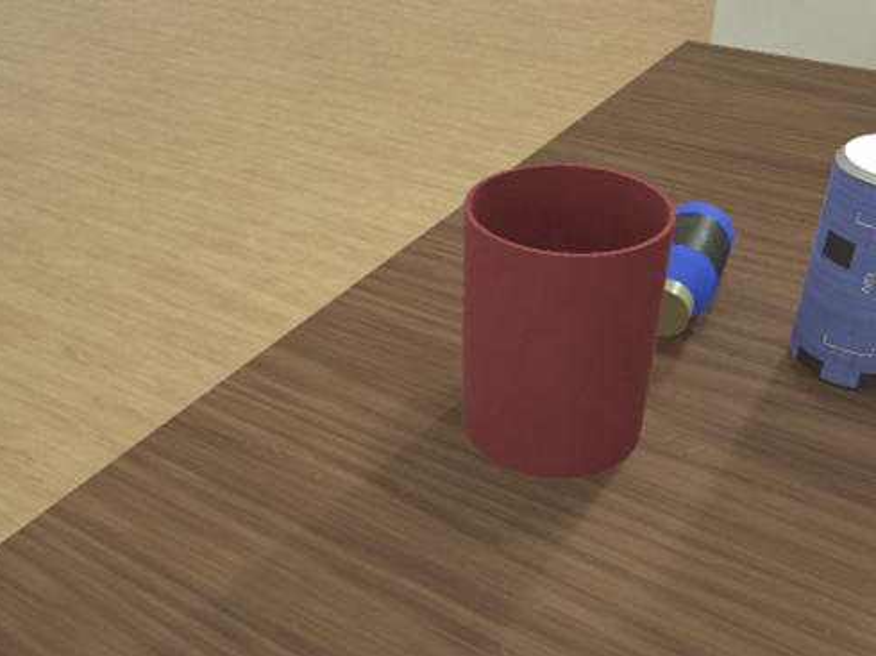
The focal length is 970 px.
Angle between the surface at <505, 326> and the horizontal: 90°
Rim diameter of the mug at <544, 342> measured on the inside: 0.09 metres
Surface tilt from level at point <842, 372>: 90°
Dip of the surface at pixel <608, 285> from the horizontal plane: 90°
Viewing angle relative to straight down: 57°
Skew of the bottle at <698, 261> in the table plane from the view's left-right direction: 67°
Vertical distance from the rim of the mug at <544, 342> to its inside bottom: 0.12 metres
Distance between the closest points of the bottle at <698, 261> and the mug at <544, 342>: 0.02 metres
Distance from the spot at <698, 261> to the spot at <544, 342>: 0.17 metres
